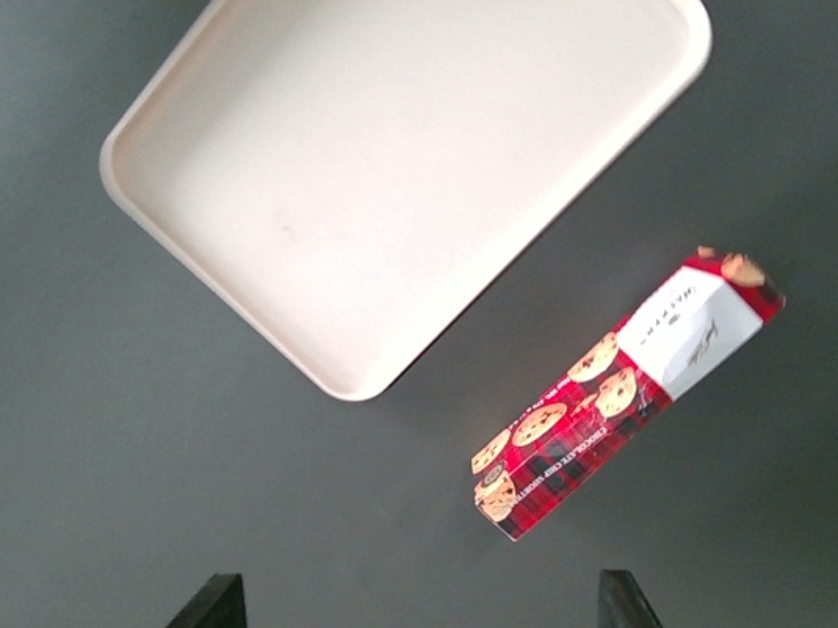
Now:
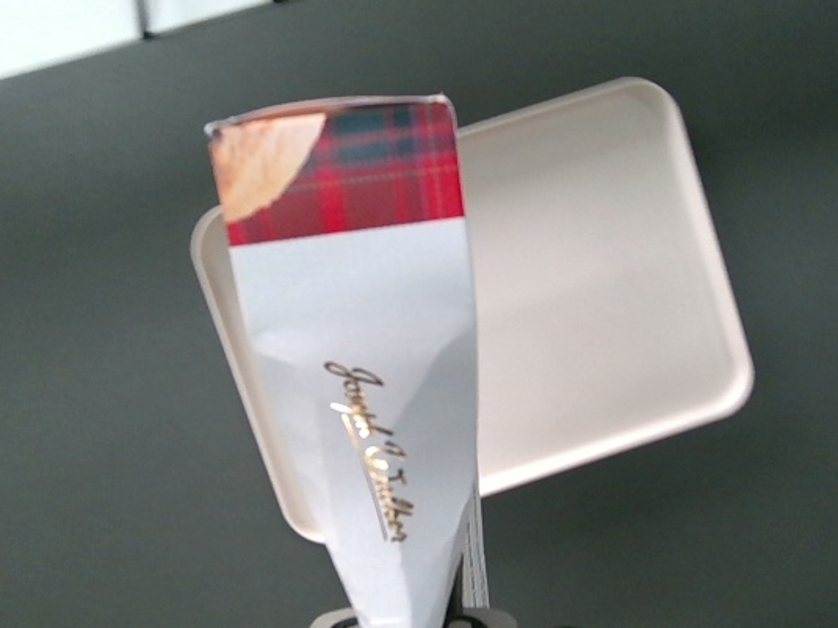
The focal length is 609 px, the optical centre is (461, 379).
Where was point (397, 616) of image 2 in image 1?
moved
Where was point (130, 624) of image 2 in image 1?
[258, 511]
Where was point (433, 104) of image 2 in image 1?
moved
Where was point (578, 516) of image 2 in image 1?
[622, 275]
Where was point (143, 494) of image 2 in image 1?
[220, 397]
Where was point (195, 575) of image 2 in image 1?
[292, 452]
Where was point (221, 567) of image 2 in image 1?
[312, 438]
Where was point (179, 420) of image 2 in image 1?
[222, 320]
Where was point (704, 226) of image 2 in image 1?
out of view
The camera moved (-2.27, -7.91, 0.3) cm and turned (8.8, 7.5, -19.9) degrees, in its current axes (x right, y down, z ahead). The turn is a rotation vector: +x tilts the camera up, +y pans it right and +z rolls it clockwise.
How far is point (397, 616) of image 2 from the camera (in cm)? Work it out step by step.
Match in image 1: it moved, so can't triangulate
Estimated depth ~ 11.4 cm
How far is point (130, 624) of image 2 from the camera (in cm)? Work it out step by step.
Match in image 1: (258, 511)
Lens distortion: small
Without the rotation = (258, 511) rotated by (-8.8, -7.5, 19.9) degrees = (102, 521)
Disparity in y = 521 - 624 = -103 px
Pixels from centre = 521 - 379 = 142 px
Depth = (focal length * move down - pixels from centre * move ahead) / disparity = (609 * (-7.91) - 142 * 0.3) / (-103) = (-4817.19 - 42.6) / (-103) = -4859.79 / (-103) = 47.2 cm
